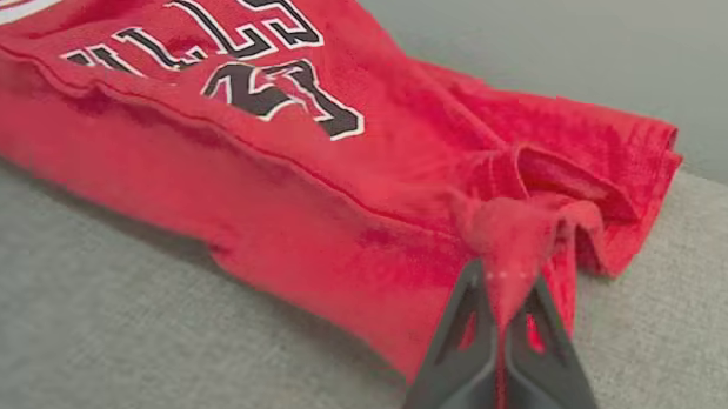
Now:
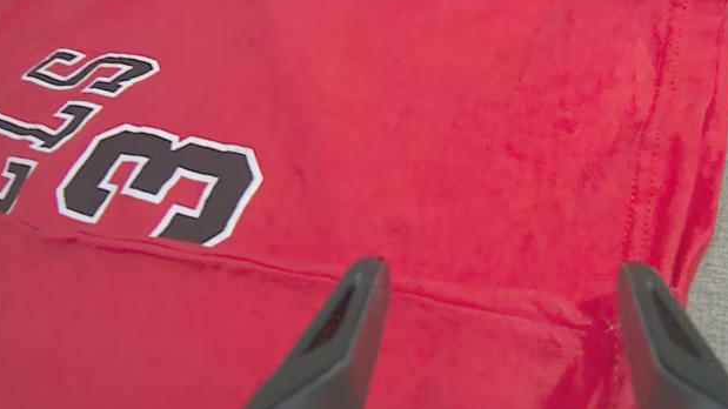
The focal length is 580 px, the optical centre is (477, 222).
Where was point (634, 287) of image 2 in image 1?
moved
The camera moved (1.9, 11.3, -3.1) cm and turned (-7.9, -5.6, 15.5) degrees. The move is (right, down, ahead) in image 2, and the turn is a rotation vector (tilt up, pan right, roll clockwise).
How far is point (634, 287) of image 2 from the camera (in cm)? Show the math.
Match in image 1: it moved, so can't triangulate
Depth by eye: about 9.7 cm
